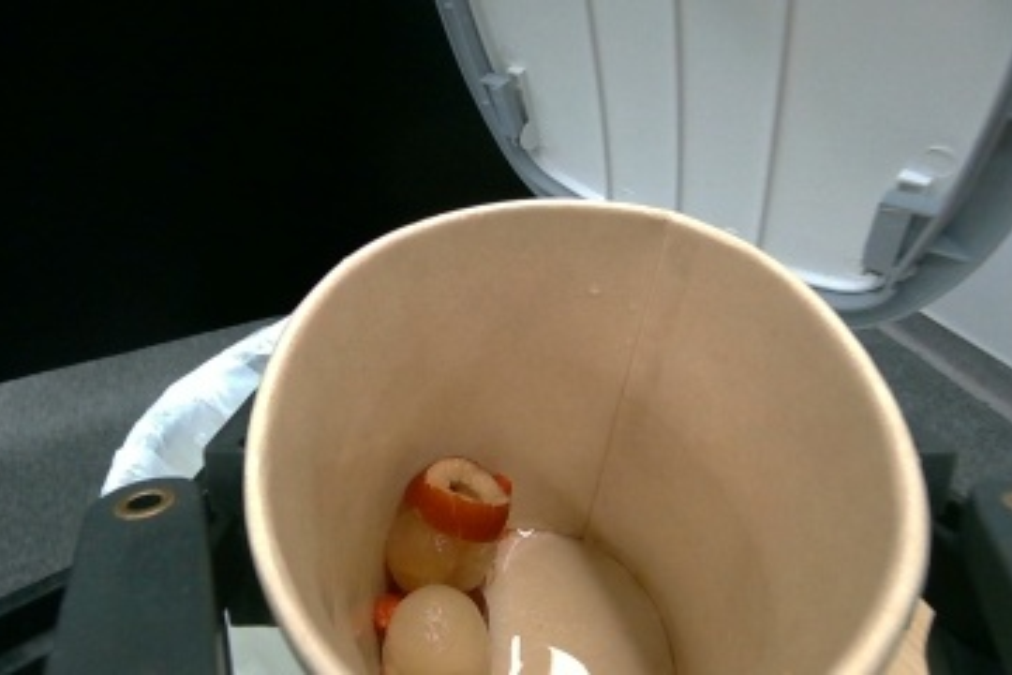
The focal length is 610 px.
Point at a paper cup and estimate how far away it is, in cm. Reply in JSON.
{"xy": [572, 451], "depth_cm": 14.6}
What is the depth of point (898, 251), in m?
0.159
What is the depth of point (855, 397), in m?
0.074
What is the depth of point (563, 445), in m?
0.145
